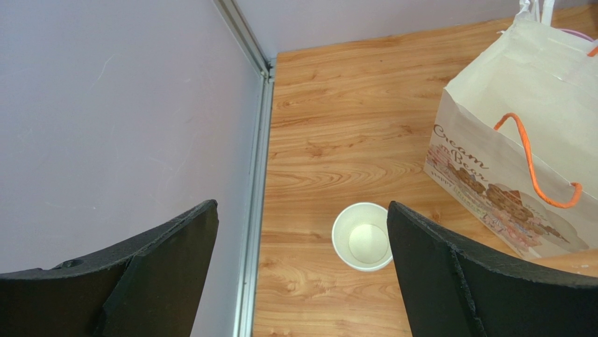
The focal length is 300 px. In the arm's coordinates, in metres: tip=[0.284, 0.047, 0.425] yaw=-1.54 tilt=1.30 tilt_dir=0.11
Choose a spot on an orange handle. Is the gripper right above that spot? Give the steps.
Orange handle: pixel (567, 205)
Going straight down, the gripper lands at: (358, 268)
Offset right in the picture ≈ 0.165 m
Offset up in the picture ≈ 0.022 m
Picture right, in the arm's axes = (cos(yaw), sin(yaw)) = (cos(-1.54), sin(-1.54)) = (0.031, -1.000)
Picture up, in the arm's axes = (-sin(yaw), cos(yaw)) = (1.000, 0.031)
Move = offset right × picture right + offset up × picture up = 0.165 × (0.031, -1.000) + 0.022 × (1.000, 0.031) = (0.027, -0.164) m
New position = tip + move = (0.284, 0.047) + (0.027, -0.164) = (0.311, -0.117) m
Length of the move = √(0.027² + (-0.164)²) = 0.166 m
Lined up (within 0.02 m)? 0.166 ≥ 0.02, so no
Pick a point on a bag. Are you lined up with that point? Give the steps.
Bag: pixel (530, 80)
Going straight down, the gripper lands at: (358, 268)
Offset right in the picture ≈ 0.225 m
Offset up in the picture ≈ 0.205 m
Picture right, in the arm's axes = (cos(yaw), sin(yaw)) = (cos(-1.54), sin(-1.54)) = (0.031, -1.000)
Picture up, in the arm's axes = (-sin(yaw), cos(yaw)) = (1.000, 0.031)
Move = offset right × picture right + offset up × picture up = 0.225 × (0.031, -1.000) + 0.205 × (1.000, 0.031) = (0.212, -0.219) m
New position = tip + move = (0.284, 0.047) + (0.212, -0.219) = (0.496, -0.172) m
Length of the move = √(0.212² + (-0.219)²) = 0.305 m
Lined up (within 0.02 m)? 0.305 ≥ 0.02, so no
